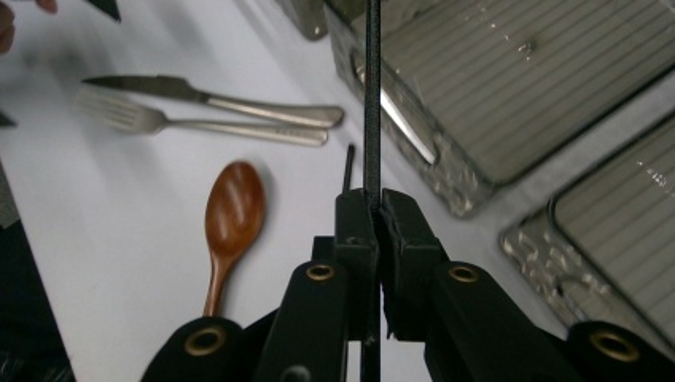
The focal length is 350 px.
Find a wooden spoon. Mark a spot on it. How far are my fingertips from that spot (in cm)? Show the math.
Where the fingertips would meet: at (364, 211), depth: about 11.2 cm
Wooden spoon: at (234, 206), depth: about 23.0 cm
Forward = object depth - fingertip depth = 23.0 - 11.2 = 11.8 cm
Right of the fingertips: about -7.7 cm
Down from the fingertips: about 0.4 cm
Straight-line distance = sqrt(forward^2 + right^2 + down^2) = sqrt(11.8^2 + (-7.7)^2 + 0.4^2) = 14.1 cm
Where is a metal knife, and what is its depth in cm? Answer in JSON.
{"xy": [322, 116], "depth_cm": 25.4}
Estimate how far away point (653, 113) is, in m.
0.229
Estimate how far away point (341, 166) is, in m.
0.247
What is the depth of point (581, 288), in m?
0.159
